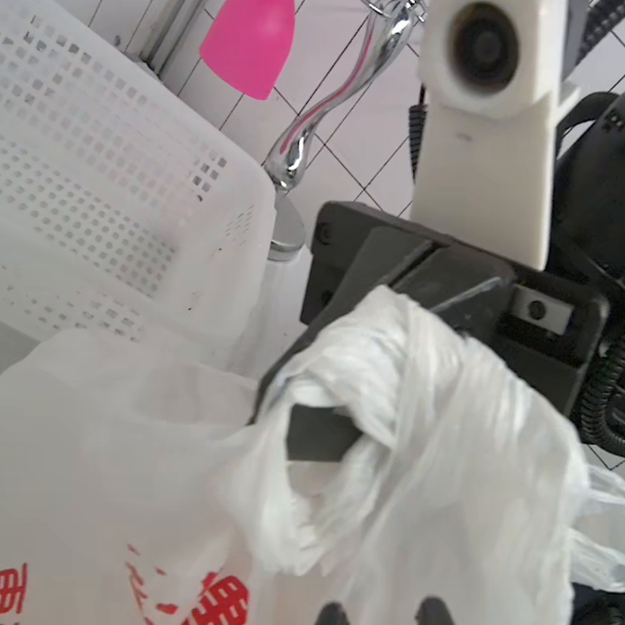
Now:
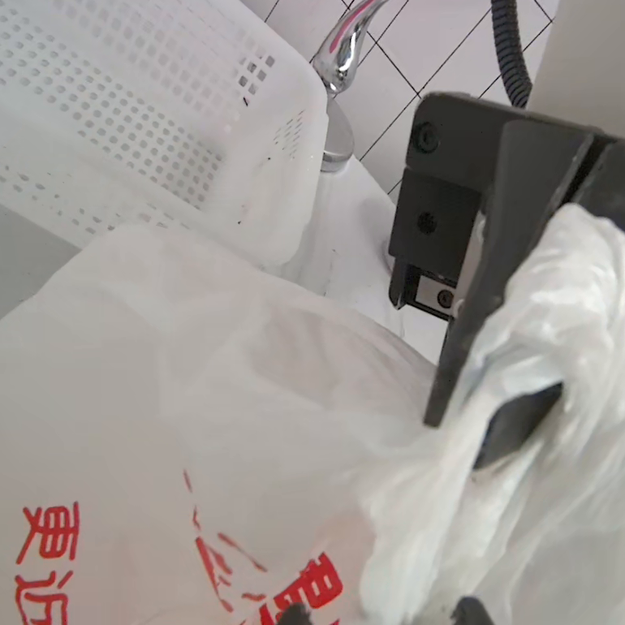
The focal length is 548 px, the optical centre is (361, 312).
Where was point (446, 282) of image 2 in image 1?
moved
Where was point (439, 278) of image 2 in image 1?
moved
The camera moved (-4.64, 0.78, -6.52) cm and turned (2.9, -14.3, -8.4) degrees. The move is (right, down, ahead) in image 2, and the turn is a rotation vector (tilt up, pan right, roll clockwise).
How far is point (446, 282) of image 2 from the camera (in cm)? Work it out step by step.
In image 1: it moved, so can't triangulate
Estimated depth: about 17.9 cm
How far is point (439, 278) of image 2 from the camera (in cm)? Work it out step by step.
In image 1: it moved, so can't triangulate
Estimated depth: about 17.8 cm
